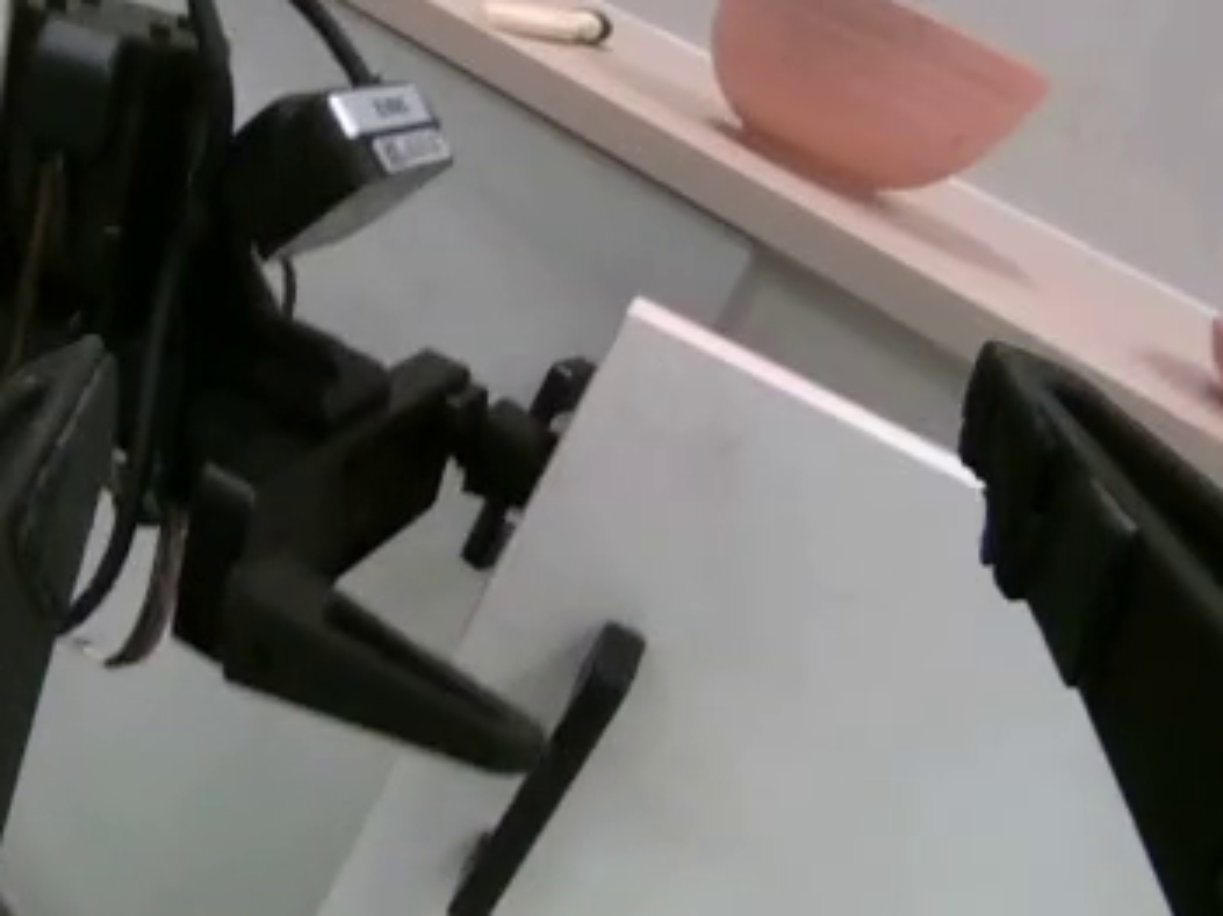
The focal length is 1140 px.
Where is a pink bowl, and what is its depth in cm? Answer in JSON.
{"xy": [858, 78], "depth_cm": 43.6}
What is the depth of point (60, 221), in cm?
27.5
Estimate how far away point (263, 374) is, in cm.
28.5
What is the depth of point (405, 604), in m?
0.526
